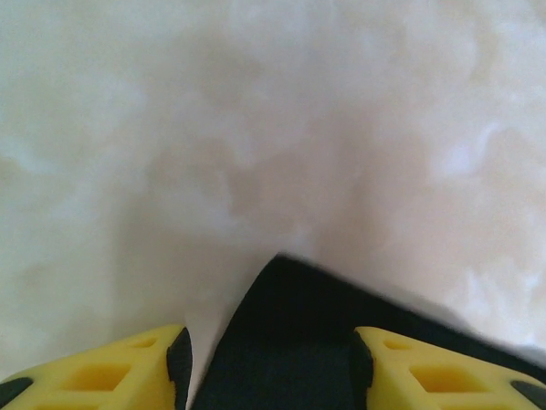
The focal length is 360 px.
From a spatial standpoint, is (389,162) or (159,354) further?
(389,162)

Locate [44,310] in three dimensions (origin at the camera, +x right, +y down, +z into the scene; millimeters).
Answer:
(-58, 27, 88)

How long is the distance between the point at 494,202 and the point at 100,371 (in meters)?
0.116

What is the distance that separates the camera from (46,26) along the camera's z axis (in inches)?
3.47

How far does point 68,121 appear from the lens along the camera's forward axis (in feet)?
0.292

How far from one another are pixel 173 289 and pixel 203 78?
0.056 meters

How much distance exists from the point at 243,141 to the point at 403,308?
67 mm

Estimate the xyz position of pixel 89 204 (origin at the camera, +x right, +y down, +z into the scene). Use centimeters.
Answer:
(-4.7, 0.0, 9.0)

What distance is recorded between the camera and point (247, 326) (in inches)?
3.82

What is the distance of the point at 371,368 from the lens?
0.077m

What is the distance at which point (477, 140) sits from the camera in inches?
4.31

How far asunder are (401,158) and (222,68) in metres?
0.057

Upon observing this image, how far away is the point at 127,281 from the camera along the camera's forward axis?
9.2 centimetres

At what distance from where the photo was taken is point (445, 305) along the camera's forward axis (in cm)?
10.8

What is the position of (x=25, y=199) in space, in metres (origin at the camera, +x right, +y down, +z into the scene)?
(-0.061, -0.001, 0.087)

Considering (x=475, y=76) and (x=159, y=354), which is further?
(x=475, y=76)

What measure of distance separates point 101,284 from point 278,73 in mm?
73

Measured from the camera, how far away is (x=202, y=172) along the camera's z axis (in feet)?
0.312

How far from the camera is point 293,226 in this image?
100 mm
